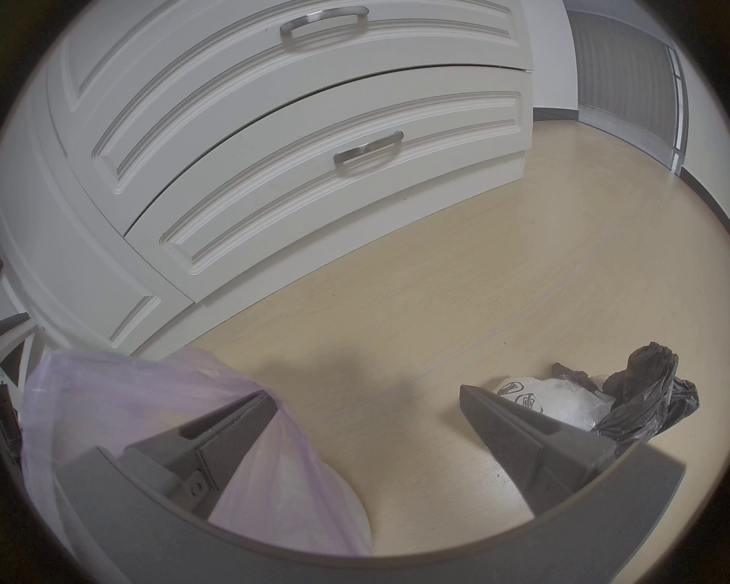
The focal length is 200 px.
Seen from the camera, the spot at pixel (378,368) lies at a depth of 23 centimetres.
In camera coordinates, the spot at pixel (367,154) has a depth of 25 centimetres.
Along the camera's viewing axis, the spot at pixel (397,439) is 18 centimetres out.
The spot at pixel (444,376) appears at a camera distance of 20 centimetres.
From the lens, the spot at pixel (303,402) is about 23 centimetres away.
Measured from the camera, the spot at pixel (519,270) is 24 centimetres away.
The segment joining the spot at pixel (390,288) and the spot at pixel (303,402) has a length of 20 centimetres.
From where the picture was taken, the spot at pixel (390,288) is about 30 centimetres away.
